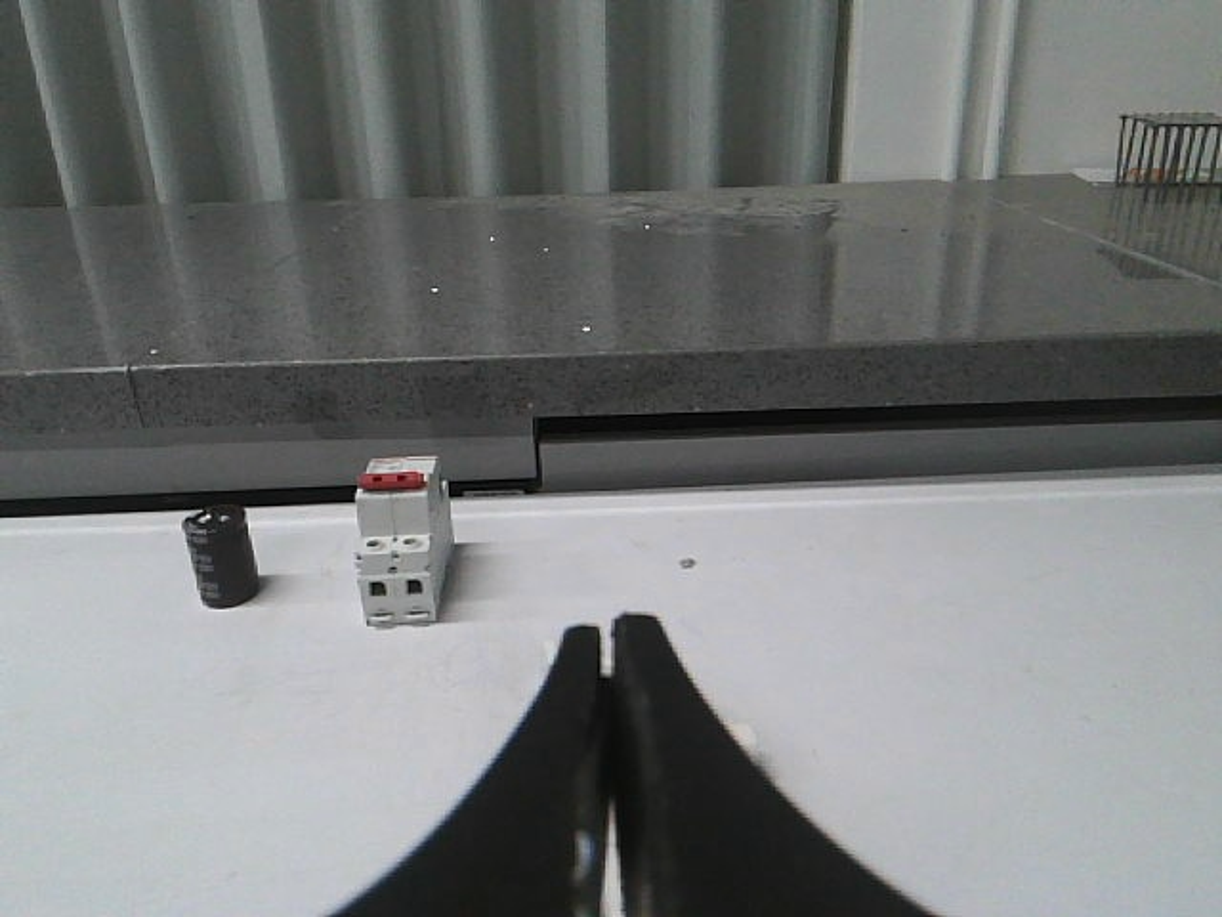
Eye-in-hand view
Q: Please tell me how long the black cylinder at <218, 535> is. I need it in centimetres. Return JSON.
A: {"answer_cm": 5.2}
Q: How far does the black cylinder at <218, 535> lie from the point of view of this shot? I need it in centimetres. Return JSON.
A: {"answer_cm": 46.9}
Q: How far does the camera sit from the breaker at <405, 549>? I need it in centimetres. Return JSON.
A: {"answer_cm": 45.3}
